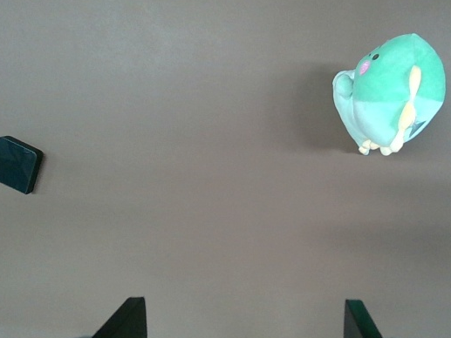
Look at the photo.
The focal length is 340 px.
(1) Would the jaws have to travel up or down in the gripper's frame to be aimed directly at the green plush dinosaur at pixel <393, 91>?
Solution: Up.
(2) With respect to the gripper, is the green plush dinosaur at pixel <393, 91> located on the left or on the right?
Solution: Right.
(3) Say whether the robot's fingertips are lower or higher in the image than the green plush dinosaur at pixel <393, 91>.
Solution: Lower.
